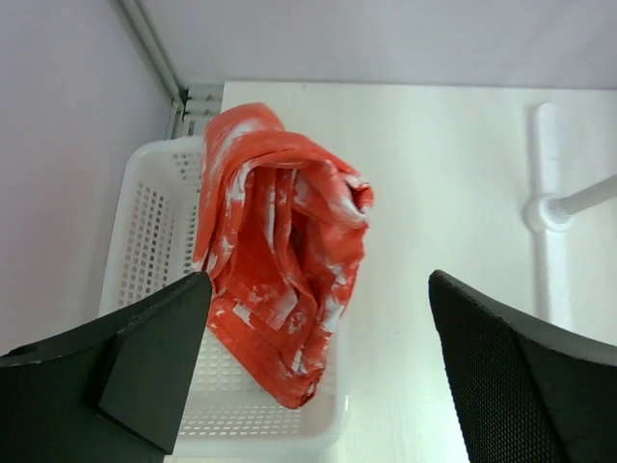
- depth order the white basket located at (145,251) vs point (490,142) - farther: point (490,142)
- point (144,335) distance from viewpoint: 97 mm
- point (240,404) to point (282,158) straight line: 316 mm
